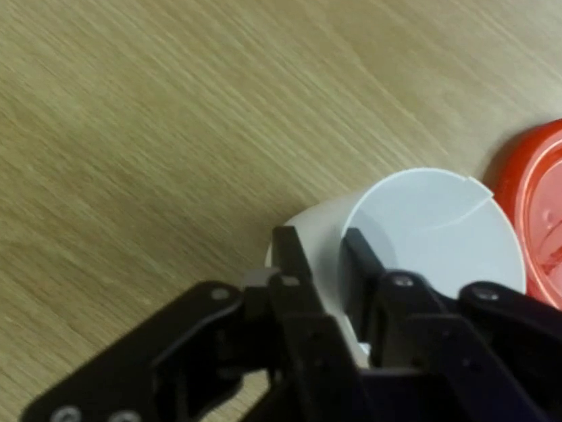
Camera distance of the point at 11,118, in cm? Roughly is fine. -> About 20 cm.
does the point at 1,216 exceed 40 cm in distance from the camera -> Nope.
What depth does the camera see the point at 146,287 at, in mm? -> About 214 mm.
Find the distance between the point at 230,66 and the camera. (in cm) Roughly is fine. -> About 24 cm.
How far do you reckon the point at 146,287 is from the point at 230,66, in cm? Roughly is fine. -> About 11 cm.
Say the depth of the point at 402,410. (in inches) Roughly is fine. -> About 4 in.
